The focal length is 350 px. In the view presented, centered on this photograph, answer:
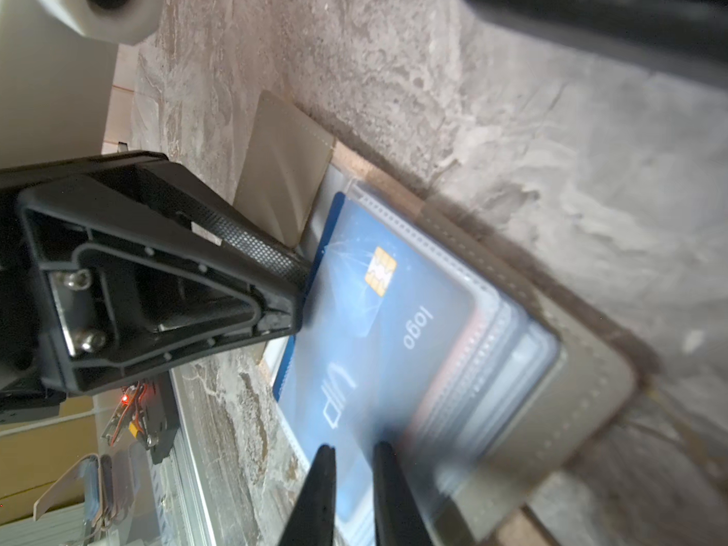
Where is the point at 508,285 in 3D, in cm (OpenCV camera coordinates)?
(3.3, 0.3, 7.9)

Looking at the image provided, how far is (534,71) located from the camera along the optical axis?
0.077 m

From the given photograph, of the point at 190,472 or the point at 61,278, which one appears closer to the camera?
the point at 61,278

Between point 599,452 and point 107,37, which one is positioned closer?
point 599,452

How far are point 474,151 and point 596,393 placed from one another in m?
0.057

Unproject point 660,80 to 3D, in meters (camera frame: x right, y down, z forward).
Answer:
(0.053, -0.032, 0.062)

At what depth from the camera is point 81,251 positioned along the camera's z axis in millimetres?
96

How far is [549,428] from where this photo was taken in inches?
2.82

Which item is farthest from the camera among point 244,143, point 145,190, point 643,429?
point 244,143

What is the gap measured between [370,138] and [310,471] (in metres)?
0.093

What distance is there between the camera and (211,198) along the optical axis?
0.130 m

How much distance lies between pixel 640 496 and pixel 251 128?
0.192 meters

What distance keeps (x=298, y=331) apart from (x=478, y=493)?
0.067 metres

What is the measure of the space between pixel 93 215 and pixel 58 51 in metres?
0.051

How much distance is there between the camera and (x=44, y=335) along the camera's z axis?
106 mm

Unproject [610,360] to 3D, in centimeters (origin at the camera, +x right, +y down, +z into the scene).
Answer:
(4.6, 1.5, 6.6)

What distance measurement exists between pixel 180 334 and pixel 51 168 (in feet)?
0.214

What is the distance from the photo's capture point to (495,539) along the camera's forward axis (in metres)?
0.082

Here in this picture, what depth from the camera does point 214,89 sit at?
21.5cm

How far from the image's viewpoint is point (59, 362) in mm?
108

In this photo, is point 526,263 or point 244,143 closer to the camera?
point 526,263

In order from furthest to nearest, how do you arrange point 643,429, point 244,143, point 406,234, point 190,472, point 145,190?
1. point 190,472
2. point 244,143
3. point 145,190
4. point 406,234
5. point 643,429

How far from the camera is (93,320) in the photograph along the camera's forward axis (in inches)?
4.33
